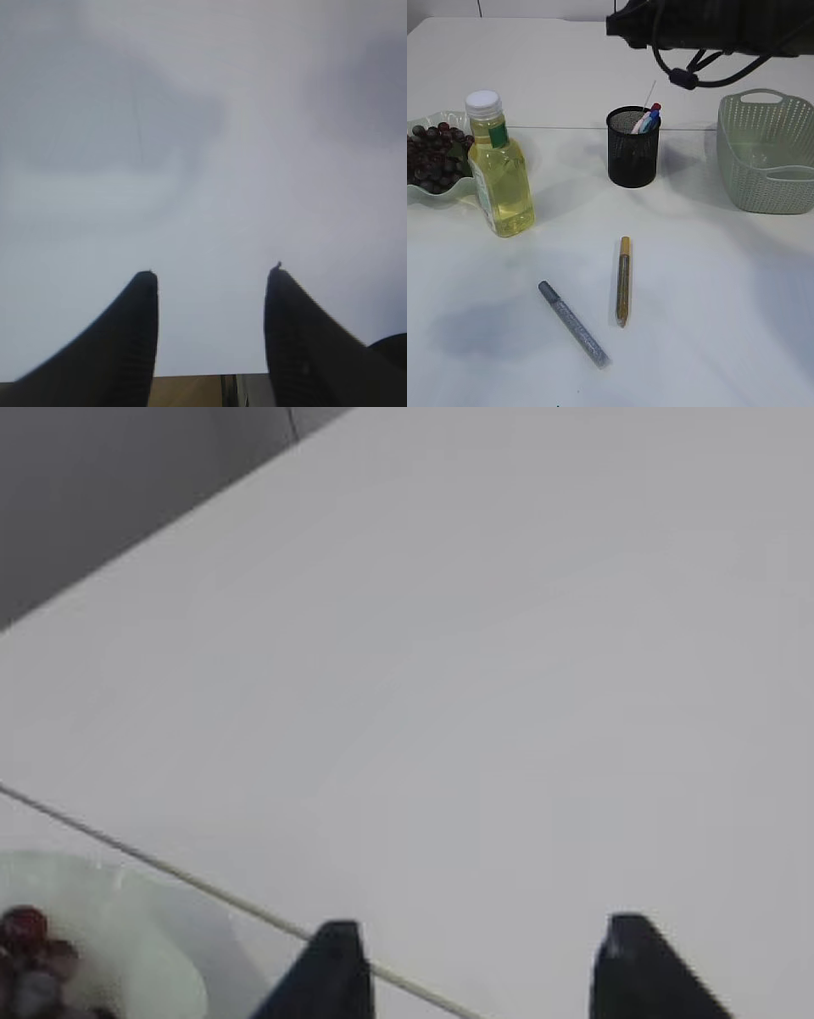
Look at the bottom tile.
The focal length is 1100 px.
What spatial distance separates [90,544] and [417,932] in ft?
2.832

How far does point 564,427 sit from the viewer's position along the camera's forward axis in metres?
0.853

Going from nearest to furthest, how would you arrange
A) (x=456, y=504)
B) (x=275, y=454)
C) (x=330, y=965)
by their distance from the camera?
(x=330, y=965) < (x=456, y=504) < (x=275, y=454)

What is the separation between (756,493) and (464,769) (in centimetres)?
30.8

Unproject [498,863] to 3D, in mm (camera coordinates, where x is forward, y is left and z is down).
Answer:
(494, -42, 68)

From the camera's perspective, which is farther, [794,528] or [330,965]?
[794,528]

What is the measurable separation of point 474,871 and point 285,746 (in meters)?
0.153

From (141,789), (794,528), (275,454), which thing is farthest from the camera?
(275,454)

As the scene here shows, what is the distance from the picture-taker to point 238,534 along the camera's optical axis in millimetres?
824

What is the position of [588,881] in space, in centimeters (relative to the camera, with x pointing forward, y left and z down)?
(47.4, -7.9, 7.3)

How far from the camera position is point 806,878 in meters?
0.447

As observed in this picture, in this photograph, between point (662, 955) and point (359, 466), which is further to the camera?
point (359, 466)

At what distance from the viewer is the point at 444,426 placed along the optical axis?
905 mm

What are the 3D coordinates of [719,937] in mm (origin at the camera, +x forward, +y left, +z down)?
(434, -125, 90)

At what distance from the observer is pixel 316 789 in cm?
56.5

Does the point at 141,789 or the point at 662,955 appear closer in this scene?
the point at 662,955

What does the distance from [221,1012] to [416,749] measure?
0.174m

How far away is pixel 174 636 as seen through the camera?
2.368 feet

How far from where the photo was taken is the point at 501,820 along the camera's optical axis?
51.6 centimetres

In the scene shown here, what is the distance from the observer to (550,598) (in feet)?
2.172

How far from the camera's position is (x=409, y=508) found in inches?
31.44

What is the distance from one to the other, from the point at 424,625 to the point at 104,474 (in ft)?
2.173
